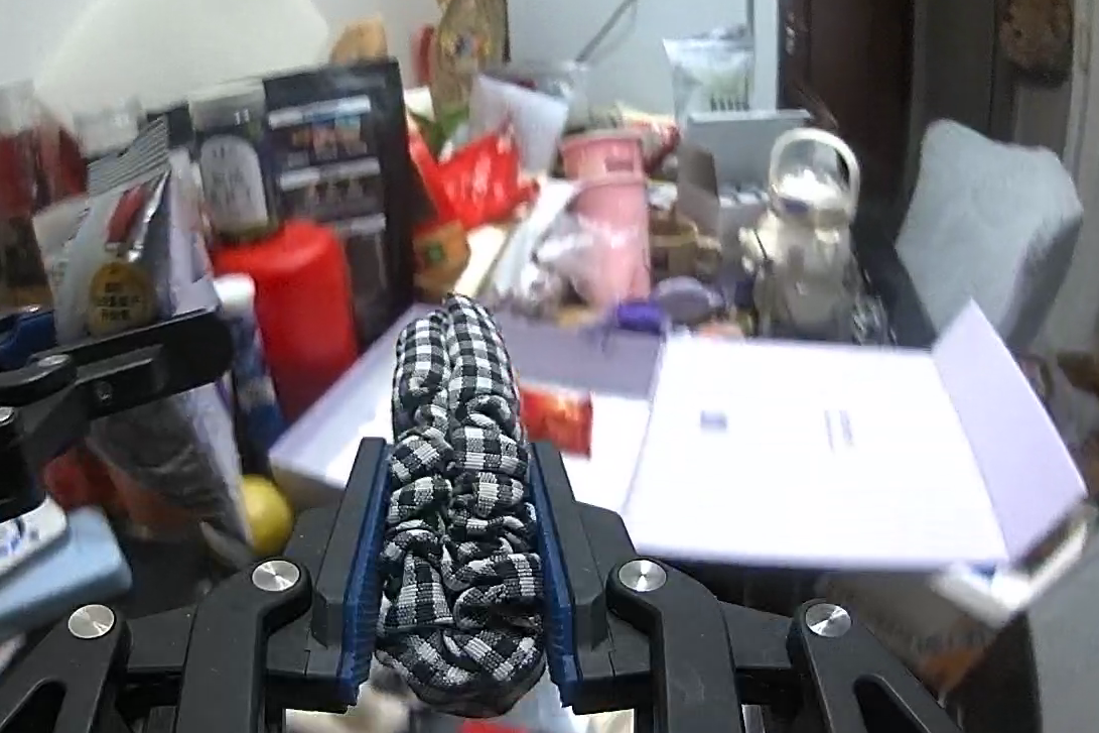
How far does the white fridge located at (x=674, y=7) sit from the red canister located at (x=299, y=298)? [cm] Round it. 89 centimetres
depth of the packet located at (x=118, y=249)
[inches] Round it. 5 inches
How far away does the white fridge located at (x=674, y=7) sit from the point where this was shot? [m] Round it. 0.97 metres
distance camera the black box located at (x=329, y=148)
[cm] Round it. 51 centimetres
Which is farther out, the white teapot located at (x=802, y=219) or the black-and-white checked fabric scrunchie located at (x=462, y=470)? the white teapot
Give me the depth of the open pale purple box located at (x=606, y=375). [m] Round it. 0.50 metres
